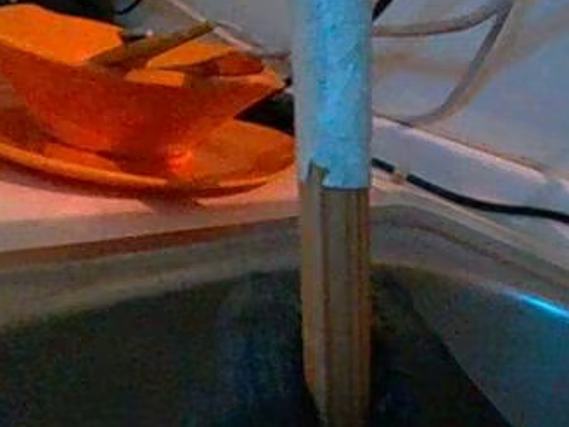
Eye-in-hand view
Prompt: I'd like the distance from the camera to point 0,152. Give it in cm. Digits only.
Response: 34.9

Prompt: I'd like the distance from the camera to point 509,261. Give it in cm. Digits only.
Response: 37.7

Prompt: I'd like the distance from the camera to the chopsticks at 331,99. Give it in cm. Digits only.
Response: 6.7

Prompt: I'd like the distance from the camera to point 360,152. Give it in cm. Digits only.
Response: 6.7

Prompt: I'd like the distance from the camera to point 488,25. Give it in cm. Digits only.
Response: 45.0

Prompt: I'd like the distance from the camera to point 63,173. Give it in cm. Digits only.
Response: 34.6

